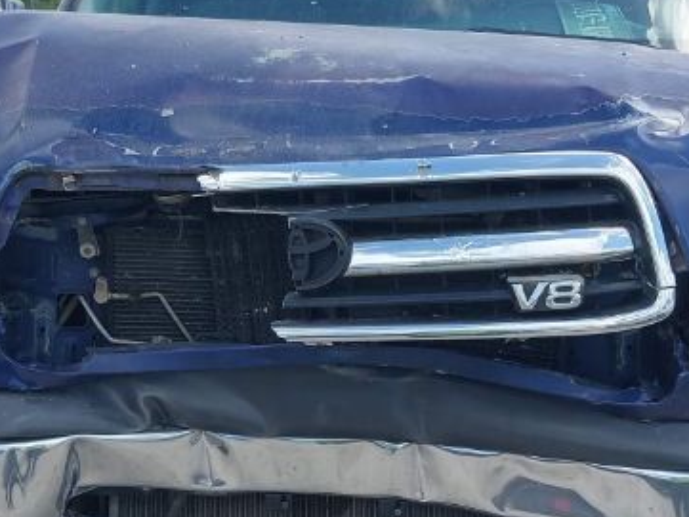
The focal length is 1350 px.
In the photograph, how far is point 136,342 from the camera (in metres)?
2.72

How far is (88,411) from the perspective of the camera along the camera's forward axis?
8.34ft

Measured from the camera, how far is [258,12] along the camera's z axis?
3870 mm

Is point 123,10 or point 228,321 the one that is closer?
point 228,321

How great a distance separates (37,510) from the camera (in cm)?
253

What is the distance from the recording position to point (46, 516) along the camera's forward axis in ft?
8.34

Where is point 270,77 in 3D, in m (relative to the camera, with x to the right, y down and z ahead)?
(-0.14, -0.34, 2.56)

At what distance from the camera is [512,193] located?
2.45m

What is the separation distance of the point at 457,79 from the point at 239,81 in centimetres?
41

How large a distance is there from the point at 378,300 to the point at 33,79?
0.80 m

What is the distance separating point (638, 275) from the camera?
2419mm

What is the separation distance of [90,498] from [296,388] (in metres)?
0.51

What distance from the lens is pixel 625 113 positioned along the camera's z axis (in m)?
2.46

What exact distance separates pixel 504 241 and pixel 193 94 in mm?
637

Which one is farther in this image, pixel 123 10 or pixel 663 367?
pixel 123 10

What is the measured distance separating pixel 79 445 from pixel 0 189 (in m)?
0.51

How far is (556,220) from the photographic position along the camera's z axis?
244 centimetres

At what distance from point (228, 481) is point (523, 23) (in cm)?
170

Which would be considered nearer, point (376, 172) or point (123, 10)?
point (376, 172)

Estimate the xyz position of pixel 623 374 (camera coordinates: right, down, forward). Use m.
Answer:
(0.52, 0.22, 2.61)

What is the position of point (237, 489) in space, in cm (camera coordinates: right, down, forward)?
(-20, 44, 255)
